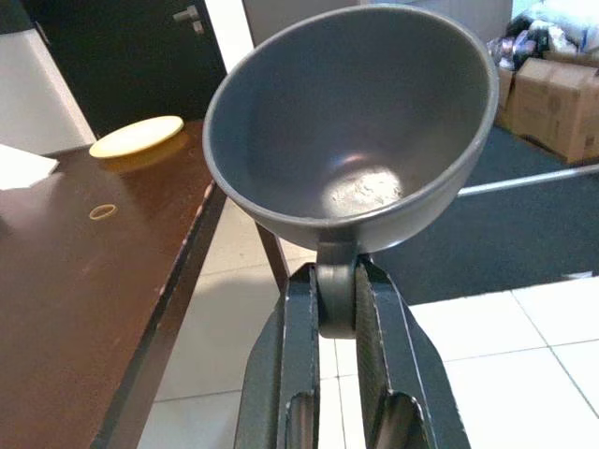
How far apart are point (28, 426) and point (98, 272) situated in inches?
7.30

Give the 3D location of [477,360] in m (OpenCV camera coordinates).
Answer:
(0.425, 0.334, 0.923)

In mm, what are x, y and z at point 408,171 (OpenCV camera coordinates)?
(47, -22, 167)

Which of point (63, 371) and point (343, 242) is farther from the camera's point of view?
point (63, 371)

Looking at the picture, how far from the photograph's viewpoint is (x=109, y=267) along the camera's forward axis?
0.440 m

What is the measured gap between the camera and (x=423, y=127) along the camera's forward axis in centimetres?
15.5

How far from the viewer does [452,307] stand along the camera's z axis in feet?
3.513

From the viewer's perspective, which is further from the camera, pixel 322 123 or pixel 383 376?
pixel 322 123

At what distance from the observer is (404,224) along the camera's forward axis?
10.1 cm

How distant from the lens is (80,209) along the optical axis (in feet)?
1.961

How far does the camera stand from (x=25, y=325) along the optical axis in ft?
1.233

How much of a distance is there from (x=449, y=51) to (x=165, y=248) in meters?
0.400

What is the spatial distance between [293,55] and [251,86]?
21 millimetres

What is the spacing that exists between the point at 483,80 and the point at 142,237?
459 mm

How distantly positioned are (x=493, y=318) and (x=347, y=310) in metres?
1.065

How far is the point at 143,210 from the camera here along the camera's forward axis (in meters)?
0.547

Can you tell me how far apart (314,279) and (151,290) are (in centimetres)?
33.5

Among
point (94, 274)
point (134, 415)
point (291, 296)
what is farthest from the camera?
point (94, 274)

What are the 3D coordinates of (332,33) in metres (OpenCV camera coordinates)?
(0.012, -0.072, 0.144)

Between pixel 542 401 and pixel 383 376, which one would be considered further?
pixel 542 401

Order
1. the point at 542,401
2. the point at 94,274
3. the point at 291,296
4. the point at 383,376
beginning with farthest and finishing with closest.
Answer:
1. the point at 542,401
2. the point at 94,274
3. the point at 291,296
4. the point at 383,376

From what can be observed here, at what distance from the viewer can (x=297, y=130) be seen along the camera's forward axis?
6.69 inches

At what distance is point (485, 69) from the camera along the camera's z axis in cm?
10.5
